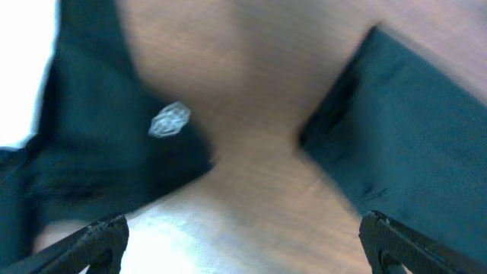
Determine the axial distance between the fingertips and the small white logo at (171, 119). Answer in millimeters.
75 millimeters
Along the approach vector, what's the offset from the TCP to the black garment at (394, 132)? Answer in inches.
4.1 inches
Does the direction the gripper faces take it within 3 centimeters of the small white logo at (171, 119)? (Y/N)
N
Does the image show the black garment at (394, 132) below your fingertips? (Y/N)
N
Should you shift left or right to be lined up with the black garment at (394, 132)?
right
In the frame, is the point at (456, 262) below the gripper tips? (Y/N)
Y
